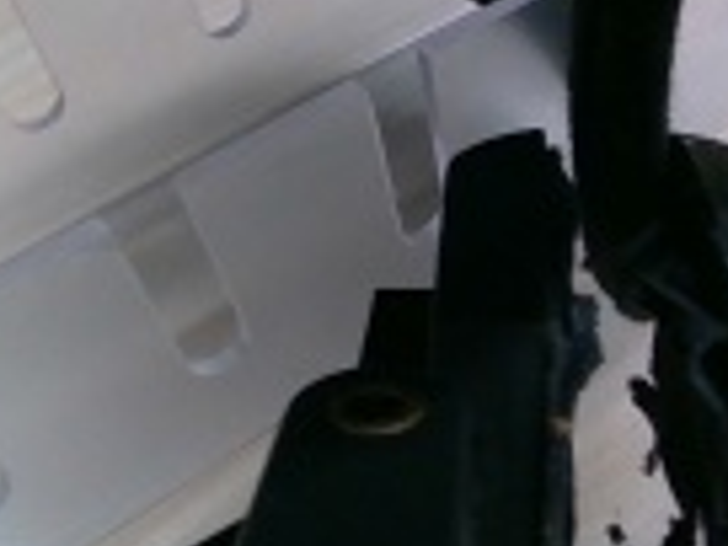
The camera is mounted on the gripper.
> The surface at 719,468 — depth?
83 millimetres.
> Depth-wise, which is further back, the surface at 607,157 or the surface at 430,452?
The surface at 607,157.
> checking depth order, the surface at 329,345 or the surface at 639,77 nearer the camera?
The surface at 639,77.
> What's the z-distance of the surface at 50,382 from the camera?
162 millimetres.
